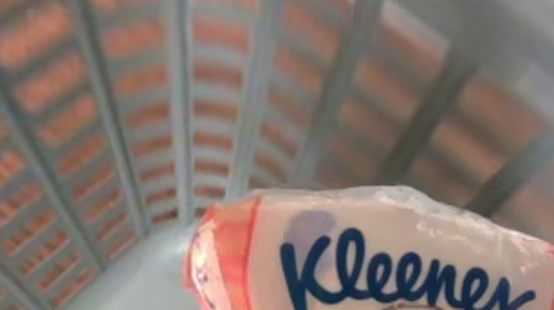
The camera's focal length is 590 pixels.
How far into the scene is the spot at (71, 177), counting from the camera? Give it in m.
0.252 metres
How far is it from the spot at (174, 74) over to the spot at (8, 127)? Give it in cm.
6.9 centimetres
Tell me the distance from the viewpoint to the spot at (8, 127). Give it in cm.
21.0 centimetres
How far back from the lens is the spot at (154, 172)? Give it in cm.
29.6 centimetres
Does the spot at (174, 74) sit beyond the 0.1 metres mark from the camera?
Yes
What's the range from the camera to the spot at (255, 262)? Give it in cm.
7.4 centimetres
